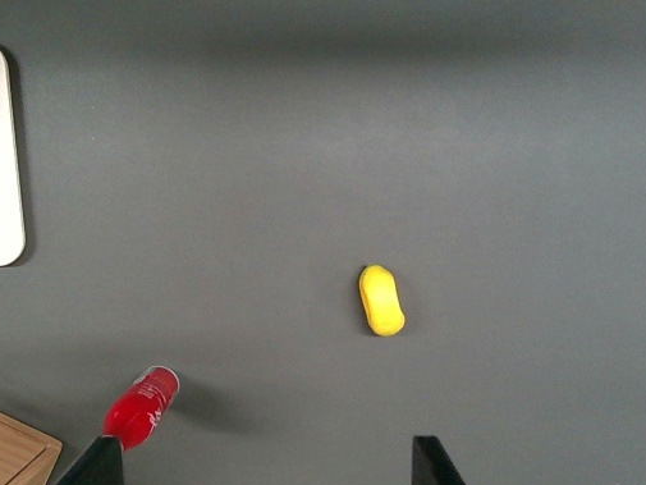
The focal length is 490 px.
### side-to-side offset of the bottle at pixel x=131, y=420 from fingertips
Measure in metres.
Left: 0.157 metres.

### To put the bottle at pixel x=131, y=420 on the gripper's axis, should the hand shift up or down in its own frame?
Down.

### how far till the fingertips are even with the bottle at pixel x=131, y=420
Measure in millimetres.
331 millimetres.

